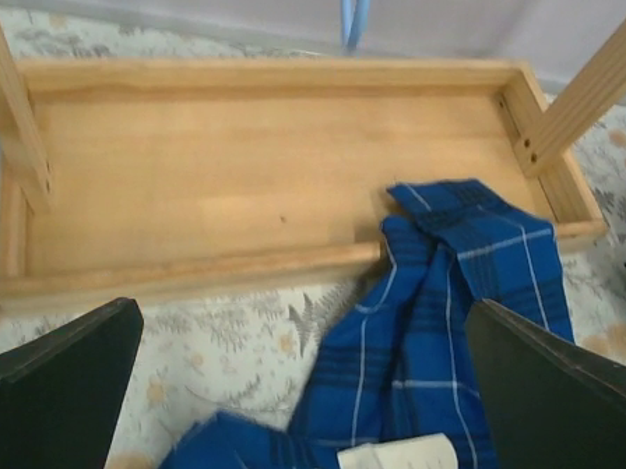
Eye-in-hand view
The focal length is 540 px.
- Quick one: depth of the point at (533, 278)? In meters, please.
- About 0.508 m from the camera.
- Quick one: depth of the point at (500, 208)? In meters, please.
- About 0.548 m from the camera.
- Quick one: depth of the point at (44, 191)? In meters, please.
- About 0.459 m from the camera.
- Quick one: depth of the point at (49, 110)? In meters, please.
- About 0.531 m from the camera.
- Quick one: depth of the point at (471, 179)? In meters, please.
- About 0.596 m from the camera.
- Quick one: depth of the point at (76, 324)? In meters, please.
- About 0.119 m from the camera.
